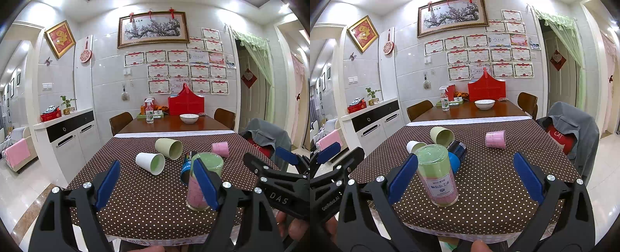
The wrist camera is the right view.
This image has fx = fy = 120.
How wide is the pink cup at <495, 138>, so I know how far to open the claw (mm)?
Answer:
72 millimetres.
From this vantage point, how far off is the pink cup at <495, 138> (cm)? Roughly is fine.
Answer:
39 centimetres.
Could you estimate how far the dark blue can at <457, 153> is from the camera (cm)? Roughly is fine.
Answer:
33 centimetres.
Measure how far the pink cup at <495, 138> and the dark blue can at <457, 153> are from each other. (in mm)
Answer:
142 millimetres.
